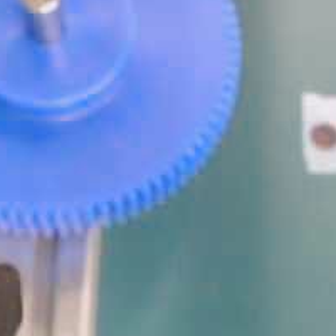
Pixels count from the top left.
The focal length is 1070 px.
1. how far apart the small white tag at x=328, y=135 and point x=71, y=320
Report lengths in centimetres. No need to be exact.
about 12 centimetres
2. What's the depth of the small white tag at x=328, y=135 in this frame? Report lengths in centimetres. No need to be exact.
about 39 centimetres
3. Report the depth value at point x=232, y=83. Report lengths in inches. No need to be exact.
about 14 inches
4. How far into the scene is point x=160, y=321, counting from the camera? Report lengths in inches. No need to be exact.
about 14 inches
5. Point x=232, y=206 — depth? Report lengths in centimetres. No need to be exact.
about 38 centimetres
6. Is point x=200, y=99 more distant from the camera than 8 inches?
yes
